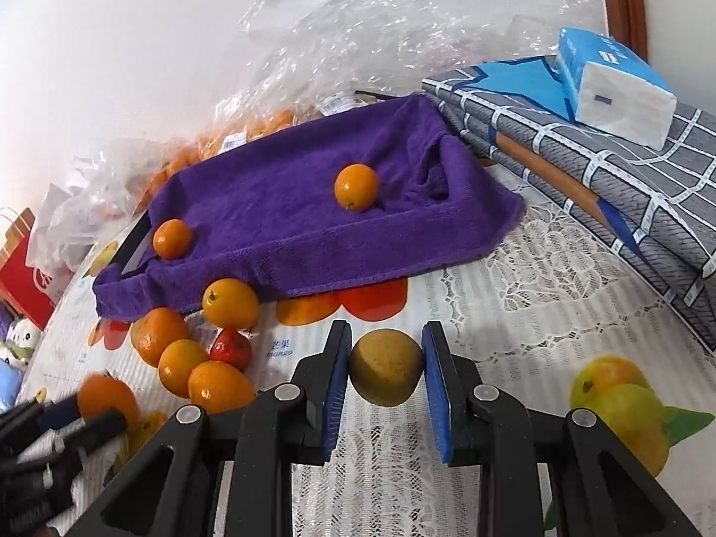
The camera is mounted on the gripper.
In the camera's view, which way would the blue tissue pack need to slide to line up with the yellow-green fruit at 384,367: left or right? -> left
Which side of the yellow-green fruit at 384,367, right or left as the camera sees it, would you poke so that it slides farther from the blue tissue pack? -> right
If this image loads line by line from the top down, which of the yellow-green fruit at 384,367 or the blue tissue pack appears on screen first? -> the blue tissue pack
